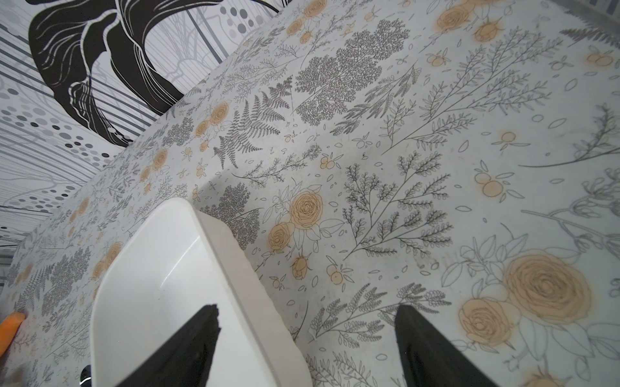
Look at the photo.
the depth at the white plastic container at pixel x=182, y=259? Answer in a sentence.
Seen from the camera, the white plastic container at pixel x=182, y=259 lies at a depth of 11.0in.

